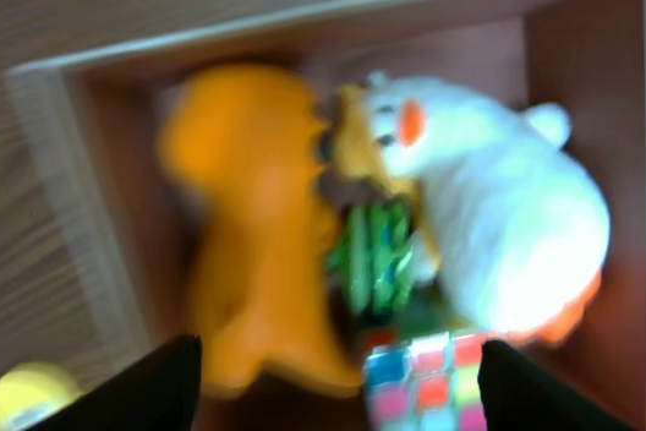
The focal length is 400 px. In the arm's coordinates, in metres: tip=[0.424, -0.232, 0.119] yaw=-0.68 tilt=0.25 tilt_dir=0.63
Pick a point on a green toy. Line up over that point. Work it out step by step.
Green toy: at (370, 255)
Spot straight below the gripper: (328, 243)
Error right in the picture ≈ 0.018 m
Error up in the picture ≈ -0.001 m
Picture right, in the arm's axes = (cos(yaw), sin(yaw)) = (cos(-0.68), sin(-0.68)) = (0.778, -0.629)
Picture up, in the arm's axes = (-sin(yaw), cos(yaw)) = (0.629, 0.778)
Move = error right × picture right + error up × picture up = 0.018 × (0.778, -0.629) + (-0.001) × (0.629, 0.778) = (0.013, -0.012) m
Goal = tip + move = (0.424, -0.232) + (0.013, -0.012) = (0.437, -0.244) m
Length of the move = √(0.013² + (-0.012)²) = 0.018 m
Already lined up (within 0.02 m)? 0.018 < 0.02, so yes
